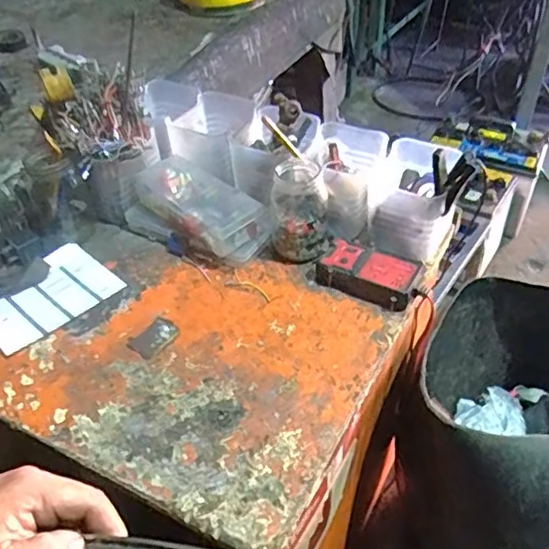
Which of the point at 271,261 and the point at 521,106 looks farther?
the point at 521,106

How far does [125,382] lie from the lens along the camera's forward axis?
1.872 ft

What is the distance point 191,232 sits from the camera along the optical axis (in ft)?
2.271

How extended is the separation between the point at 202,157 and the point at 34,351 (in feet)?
0.998

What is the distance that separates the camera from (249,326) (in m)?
0.617

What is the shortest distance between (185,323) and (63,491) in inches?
10.31

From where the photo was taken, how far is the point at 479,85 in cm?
197.9

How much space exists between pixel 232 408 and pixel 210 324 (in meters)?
0.111

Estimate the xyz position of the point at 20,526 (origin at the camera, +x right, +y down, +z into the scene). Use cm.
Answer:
(-15.0, 14.9, 35.8)

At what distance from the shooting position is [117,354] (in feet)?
1.953

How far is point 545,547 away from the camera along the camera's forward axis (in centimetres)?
63.1

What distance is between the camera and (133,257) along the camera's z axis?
27.79 inches

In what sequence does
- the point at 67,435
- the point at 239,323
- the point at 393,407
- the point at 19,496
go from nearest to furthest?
the point at 19,496
the point at 67,435
the point at 239,323
the point at 393,407

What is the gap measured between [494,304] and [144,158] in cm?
49.8

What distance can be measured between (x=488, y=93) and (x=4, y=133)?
5.293 feet

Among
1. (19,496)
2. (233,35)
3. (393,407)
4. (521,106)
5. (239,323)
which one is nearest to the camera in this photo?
(19,496)

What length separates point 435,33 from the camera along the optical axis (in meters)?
2.172

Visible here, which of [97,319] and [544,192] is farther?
[544,192]

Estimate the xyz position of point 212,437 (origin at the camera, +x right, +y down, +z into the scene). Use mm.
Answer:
(-54, 141, 520)

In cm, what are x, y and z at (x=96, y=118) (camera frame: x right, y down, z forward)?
(-21.2, -18.5, 72.2)

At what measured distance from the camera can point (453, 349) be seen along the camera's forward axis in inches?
33.14

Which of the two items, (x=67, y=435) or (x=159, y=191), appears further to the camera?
(x=159, y=191)

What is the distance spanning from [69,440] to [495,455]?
1.335ft
